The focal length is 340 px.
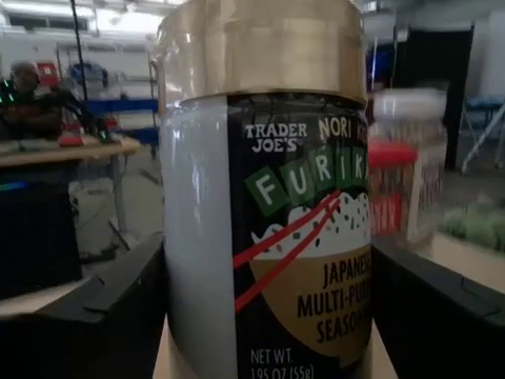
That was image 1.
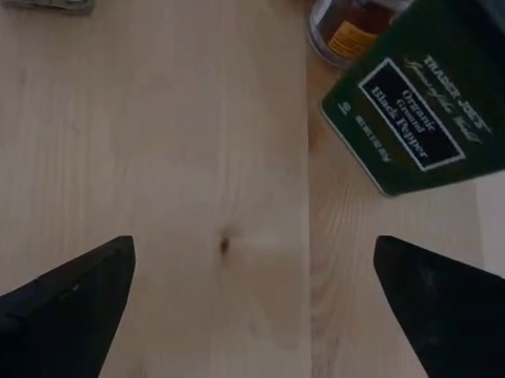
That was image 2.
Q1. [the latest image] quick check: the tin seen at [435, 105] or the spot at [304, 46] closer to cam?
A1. The nearer one is the tin seen at [435, 105].

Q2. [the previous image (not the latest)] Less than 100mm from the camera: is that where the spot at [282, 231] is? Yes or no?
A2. Yes.

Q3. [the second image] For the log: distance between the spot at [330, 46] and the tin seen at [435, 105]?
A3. roughly 65mm

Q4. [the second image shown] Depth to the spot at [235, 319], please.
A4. The depth is 143mm.

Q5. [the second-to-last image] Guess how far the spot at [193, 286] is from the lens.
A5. It's 78mm away.

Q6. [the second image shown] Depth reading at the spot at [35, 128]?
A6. Depth: 139mm.

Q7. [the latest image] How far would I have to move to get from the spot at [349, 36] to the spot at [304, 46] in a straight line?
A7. Around 26mm, point to point.

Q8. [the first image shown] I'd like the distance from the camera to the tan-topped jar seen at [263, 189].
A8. It's roughly 74mm from the lens.

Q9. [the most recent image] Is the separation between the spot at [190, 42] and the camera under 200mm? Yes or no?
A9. Yes.

